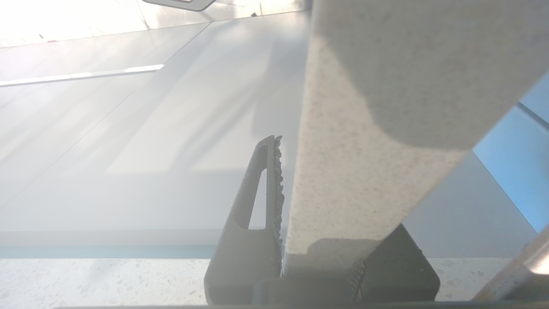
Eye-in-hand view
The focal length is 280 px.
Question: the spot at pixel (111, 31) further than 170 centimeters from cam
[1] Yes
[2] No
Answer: 2

